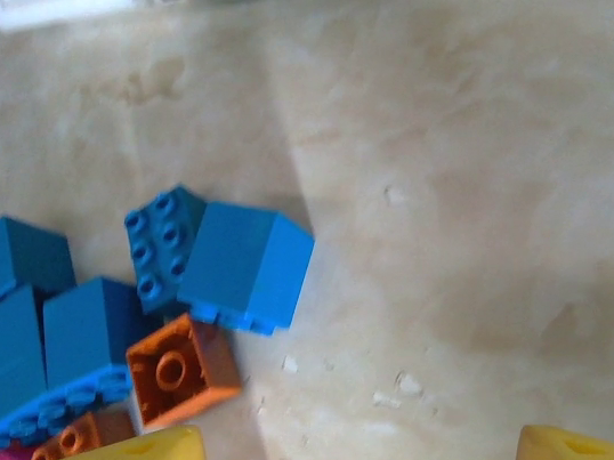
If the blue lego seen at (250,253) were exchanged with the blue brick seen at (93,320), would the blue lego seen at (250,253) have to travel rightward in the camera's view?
no

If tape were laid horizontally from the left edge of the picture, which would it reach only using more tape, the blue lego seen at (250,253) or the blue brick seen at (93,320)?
the blue lego

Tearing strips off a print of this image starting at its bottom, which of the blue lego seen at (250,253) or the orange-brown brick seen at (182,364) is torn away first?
the orange-brown brick

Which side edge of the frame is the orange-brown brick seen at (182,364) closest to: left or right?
left

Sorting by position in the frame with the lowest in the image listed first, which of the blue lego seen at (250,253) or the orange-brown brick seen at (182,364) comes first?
the orange-brown brick

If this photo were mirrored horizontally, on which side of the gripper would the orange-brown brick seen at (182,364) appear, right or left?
right

